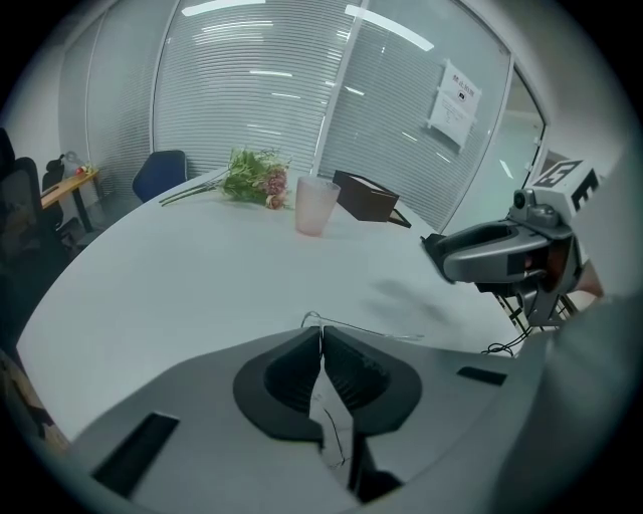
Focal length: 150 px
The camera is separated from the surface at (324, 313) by 170 mm.
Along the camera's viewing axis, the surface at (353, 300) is 195 mm out.
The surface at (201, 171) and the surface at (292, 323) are 1053 mm apart.
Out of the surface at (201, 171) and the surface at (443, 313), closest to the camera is the surface at (443, 313).
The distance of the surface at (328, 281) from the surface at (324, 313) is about 52 mm.
